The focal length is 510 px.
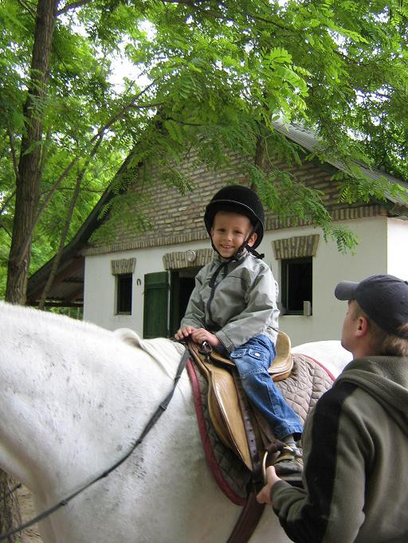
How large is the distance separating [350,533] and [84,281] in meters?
11.6

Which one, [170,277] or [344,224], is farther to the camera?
[170,277]

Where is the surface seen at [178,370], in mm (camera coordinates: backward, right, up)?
(-1999, -98, -389)

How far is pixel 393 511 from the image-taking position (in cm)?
136

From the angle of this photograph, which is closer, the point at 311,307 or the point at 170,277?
the point at 311,307

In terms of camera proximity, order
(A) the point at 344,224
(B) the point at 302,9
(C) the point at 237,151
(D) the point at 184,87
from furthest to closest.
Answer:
(A) the point at 344,224, (C) the point at 237,151, (B) the point at 302,9, (D) the point at 184,87

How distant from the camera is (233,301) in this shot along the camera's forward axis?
2.46 m

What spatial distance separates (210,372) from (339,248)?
3854 mm

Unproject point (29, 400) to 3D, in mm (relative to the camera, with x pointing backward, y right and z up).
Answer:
(-1725, -589, -438)

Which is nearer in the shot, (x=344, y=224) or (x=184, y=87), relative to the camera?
(x=184, y=87)

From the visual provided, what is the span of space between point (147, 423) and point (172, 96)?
1.92m

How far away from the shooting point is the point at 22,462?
1738 millimetres

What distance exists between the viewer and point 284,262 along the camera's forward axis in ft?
28.4

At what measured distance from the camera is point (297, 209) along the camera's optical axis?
4711mm

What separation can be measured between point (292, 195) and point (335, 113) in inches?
40.9

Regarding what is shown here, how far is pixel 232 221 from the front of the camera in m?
2.53

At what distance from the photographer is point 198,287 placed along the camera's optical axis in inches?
106

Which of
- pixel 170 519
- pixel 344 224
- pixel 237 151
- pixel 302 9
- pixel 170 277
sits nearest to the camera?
pixel 170 519

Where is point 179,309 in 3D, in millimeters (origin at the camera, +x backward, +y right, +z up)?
(-10711, -511, -796)

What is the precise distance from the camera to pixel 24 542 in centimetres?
459

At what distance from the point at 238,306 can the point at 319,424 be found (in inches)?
45.2

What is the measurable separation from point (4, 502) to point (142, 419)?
8.75 ft

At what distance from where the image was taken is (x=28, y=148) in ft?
10.6
